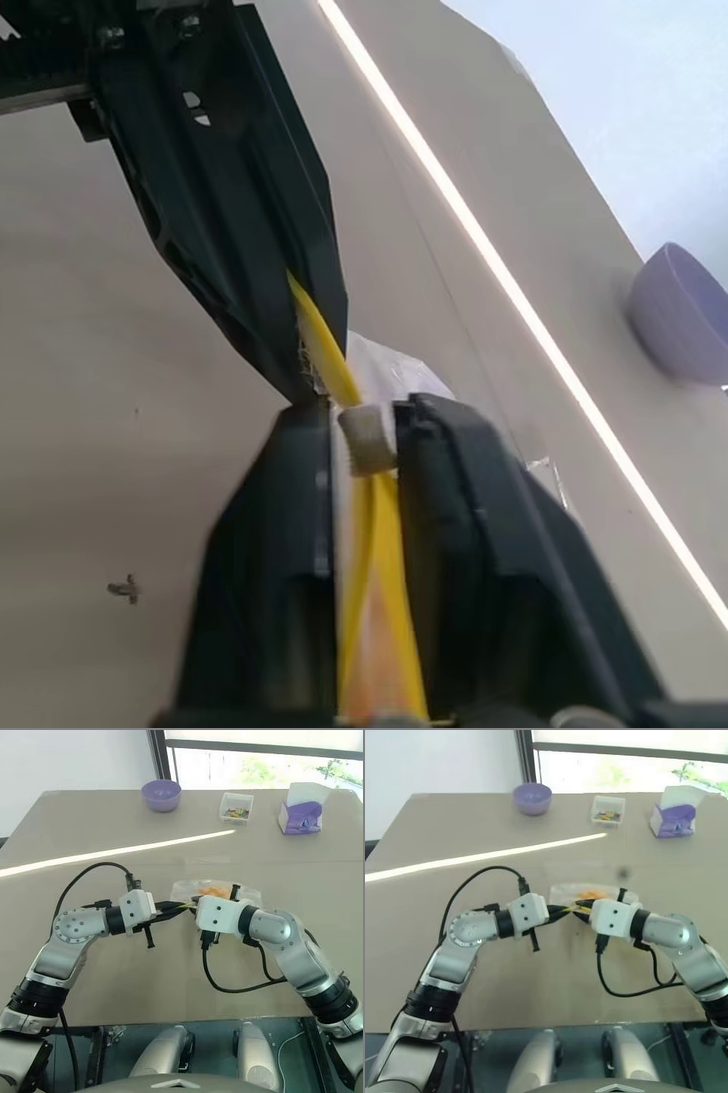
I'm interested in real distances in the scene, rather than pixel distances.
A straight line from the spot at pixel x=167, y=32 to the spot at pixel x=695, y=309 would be 0.458 meters long.
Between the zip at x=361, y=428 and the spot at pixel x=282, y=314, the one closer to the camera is the zip at x=361, y=428.
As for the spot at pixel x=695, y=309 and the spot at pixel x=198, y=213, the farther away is the spot at pixel x=695, y=309.
